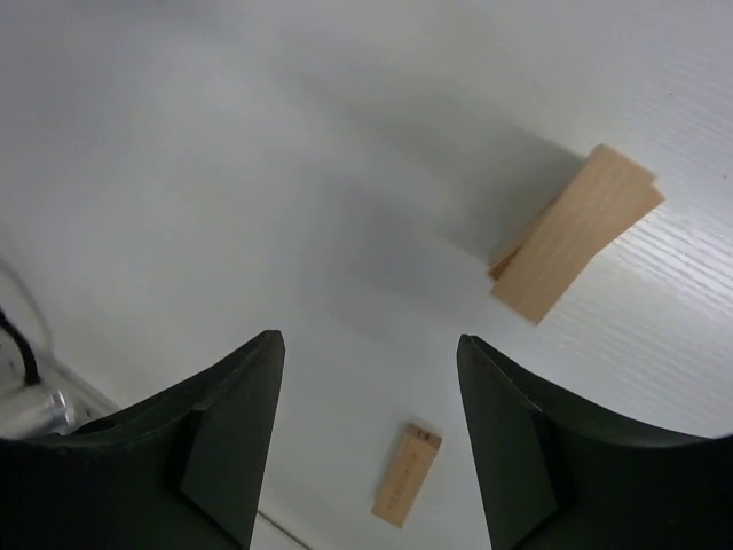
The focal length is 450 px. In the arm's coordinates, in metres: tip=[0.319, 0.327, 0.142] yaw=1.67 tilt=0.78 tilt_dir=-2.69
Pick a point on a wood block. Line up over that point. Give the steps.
Wood block: pixel (401, 486)
Where the gripper would land: (445, 282)
Offset right in the image ≈ -0.029 m
Offset up in the image ≈ -0.147 m
Image right, in the arm's axes = (cos(yaw), sin(yaw)) = (cos(1.67), sin(1.67)) = (-0.099, 0.995)
Image up, in the arm's axes = (-sin(yaw), cos(yaw)) = (-0.995, -0.099)
Move = offset right × image right + offset up × image up = -0.029 × (-0.099, 0.995) + (-0.147) × (-0.995, -0.099) = (0.149, -0.014) m
Goal = tip + move = (0.319, 0.327) + (0.149, -0.014) = (0.468, 0.313) m
Length of the move = √(0.149² + (-0.014)²) = 0.150 m
Lined up already (within 0.02 m)? 0.150 ≥ 0.02, so no
